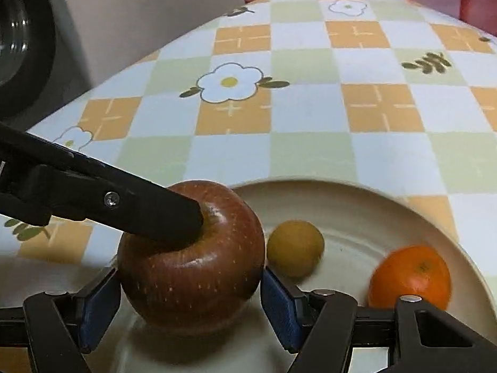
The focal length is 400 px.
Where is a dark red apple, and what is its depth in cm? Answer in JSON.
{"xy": [192, 290], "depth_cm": 13.0}
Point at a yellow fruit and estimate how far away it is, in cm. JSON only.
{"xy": [295, 244], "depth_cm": 18.1}
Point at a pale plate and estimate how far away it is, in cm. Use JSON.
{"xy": [363, 225], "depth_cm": 18.7}
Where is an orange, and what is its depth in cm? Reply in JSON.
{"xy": [416, 270], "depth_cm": 14.3}
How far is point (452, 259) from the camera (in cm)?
15.0
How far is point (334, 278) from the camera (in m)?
0.184
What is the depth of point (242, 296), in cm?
13.8
